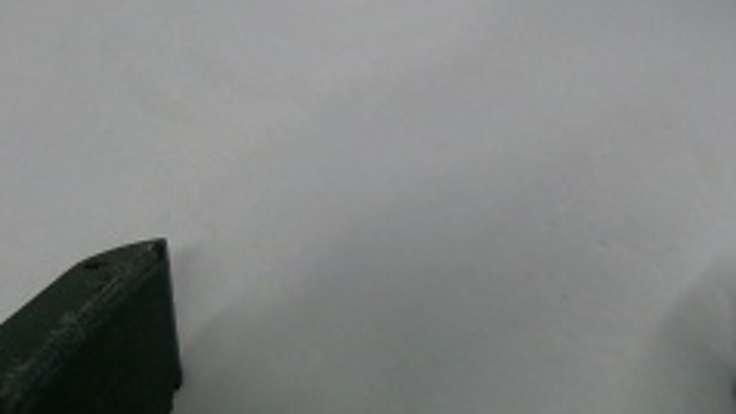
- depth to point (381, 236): 4.5 inches.
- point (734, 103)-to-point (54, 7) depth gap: 0.8 inches.
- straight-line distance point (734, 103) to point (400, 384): 3.3 inches.
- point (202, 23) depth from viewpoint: 5.5 inches.
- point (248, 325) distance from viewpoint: 4.2 inches.
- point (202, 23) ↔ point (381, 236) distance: 2.4 inches.
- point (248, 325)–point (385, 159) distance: 1.5 inches.
